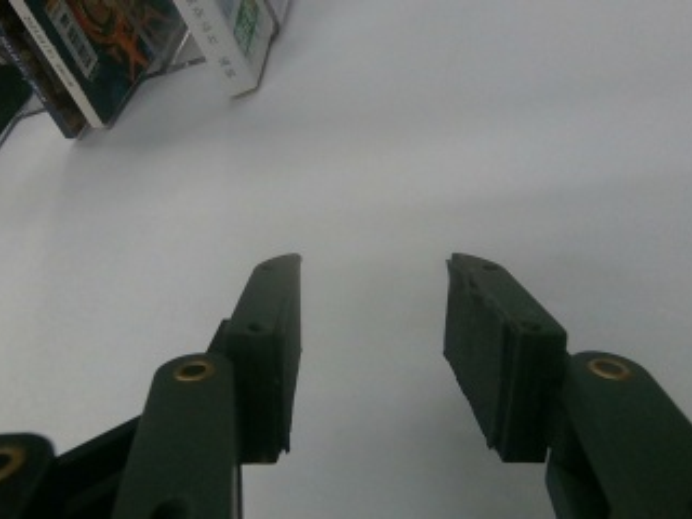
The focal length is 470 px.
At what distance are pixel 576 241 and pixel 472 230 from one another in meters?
0.03

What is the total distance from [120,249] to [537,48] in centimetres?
19.6

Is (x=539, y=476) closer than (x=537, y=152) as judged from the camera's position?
Yes

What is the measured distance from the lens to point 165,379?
0.217 feet

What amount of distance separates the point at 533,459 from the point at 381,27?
8.63 inches

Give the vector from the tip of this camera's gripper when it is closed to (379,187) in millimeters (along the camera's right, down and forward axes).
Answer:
(7, -34, 63)

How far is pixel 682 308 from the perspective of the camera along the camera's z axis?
118 mm

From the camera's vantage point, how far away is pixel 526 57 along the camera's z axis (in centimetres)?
18.9

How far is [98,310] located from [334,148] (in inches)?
4.67

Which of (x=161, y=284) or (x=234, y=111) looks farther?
(x=234, y=111)

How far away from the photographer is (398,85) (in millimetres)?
205

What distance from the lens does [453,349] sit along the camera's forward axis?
0.10 metres

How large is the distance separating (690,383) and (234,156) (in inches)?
7.31

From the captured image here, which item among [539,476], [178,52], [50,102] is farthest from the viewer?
[178,52]

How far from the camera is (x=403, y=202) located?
168 mm

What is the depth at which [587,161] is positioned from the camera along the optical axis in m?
0.15

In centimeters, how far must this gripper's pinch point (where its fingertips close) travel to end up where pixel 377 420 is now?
4.0

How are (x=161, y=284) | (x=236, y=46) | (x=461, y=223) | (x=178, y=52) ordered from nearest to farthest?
(x=461, y=223) < (x=161, y=284) < (x=236, y=46) < (x=178, y=52)

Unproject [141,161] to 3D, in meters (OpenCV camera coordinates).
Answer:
(-0.107, -0.052, 0.244)

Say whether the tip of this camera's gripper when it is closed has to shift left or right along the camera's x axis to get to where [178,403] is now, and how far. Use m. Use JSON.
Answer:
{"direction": "left", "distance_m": 0.028}

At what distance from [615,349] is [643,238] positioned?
35 mm

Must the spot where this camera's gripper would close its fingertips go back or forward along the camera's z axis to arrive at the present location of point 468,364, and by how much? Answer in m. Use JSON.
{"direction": "back", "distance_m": 0.022}

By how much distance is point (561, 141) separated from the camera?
16.0 centimetres

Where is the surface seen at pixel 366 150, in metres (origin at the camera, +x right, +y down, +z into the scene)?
(0.008, -0.044, 0.189)

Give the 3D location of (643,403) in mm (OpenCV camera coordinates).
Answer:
(39, 19, 62)

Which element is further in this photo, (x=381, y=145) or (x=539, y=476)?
(x=381, y=145)

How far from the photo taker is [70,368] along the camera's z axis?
17.8 centimetres
